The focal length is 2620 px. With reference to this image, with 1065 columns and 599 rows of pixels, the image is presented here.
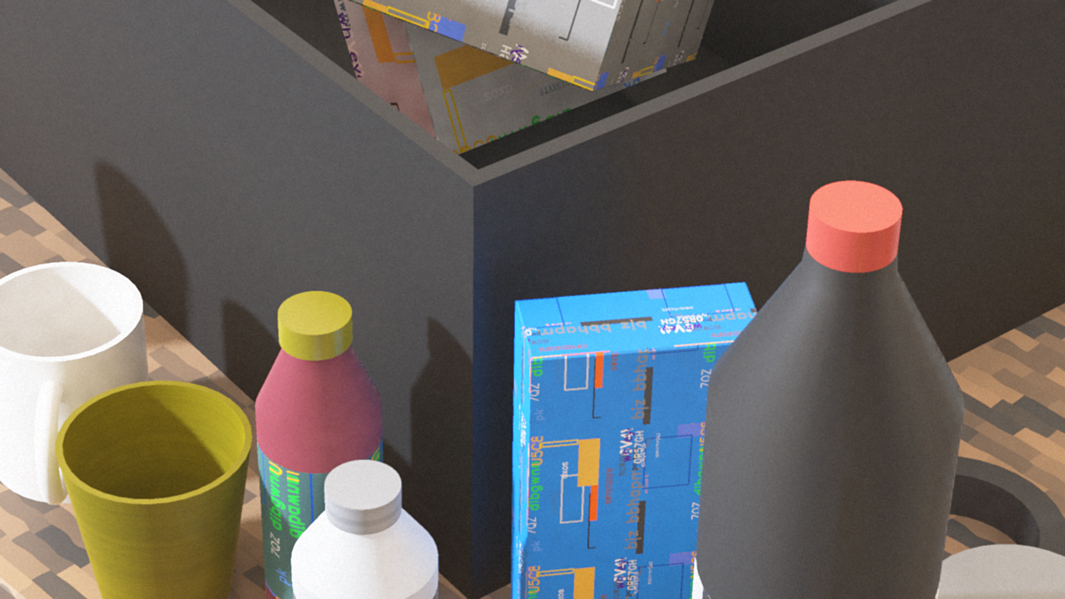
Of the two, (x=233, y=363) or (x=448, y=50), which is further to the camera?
(x=448, y=50)

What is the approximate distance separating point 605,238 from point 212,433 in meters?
0.198

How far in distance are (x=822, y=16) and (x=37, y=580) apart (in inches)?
21.55

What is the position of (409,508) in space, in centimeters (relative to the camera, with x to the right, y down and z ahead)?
(-5.5, 9.3, 117.2)

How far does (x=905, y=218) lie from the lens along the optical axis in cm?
121.9

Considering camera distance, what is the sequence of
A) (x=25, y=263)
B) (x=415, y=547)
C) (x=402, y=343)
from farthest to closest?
(x=25, y=263)
(x=402, y=343)
(x=415, y=547)

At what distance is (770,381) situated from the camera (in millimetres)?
873

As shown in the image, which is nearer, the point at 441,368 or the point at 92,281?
the point at 441,368

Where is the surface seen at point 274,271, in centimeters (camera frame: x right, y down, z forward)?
(-11.7, -1.3, 119.7)

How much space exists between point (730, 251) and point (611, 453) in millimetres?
138

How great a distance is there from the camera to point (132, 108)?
4.135ft

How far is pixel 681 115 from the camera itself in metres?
1.083

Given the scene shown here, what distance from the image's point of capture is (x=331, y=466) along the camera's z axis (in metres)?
1.080

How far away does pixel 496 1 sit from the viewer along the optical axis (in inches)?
49.21

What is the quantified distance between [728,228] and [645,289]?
4.8cm

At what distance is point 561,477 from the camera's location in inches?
41.58

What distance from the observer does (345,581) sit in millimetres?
1026
